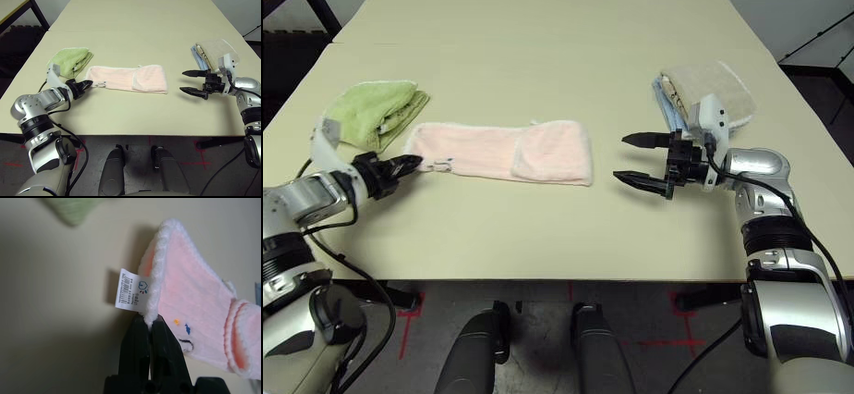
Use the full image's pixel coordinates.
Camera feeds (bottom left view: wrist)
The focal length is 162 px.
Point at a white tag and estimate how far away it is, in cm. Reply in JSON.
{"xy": [132, 289], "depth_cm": 12.1}
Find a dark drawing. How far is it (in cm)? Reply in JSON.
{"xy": [185, 342], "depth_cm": 16.8}
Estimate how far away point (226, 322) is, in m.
0.230
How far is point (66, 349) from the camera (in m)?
0.101
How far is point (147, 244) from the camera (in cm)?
16.1
